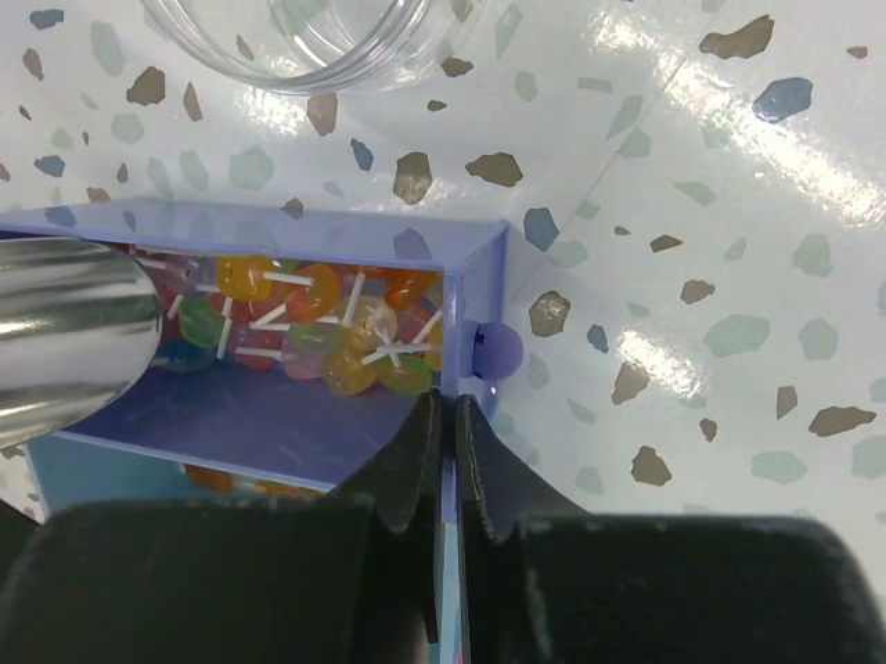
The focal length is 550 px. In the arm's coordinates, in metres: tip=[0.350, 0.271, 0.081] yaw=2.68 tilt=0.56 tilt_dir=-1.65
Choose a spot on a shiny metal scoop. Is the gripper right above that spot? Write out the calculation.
Shiny metal scoop: pixel (80, 314)
Where the gripper would land: (468, 368)
Gap right in the picture ≈ -0.107 m
Gap up in the picture ≈ 0.022 m
Picture right, in the arm's axes = (cos(yaw), sin(yaw)) = (cos(2.68), sin(2.68)) = (-0.895, 0.445)
Picture up, in the arm's axes = (-sin(yaw), cos(yaw)) = (-0.445, -0.895)
Move = gap right × picture right + gap up × picture up = -0.107 × (-0.895, 0.445) + 0.022 × (-0.445, -0.895) = (0.086, -0.067) m
Goal = tip + move = (0.350, 0.271) + (0.086, -0.067) = (0.436, 0.204) m
Length of the move = √(0.086² + (-0.067)²) = 0.109 m
Lined up (within 0.02 m)? 0.109 ≥ 0.02, so no
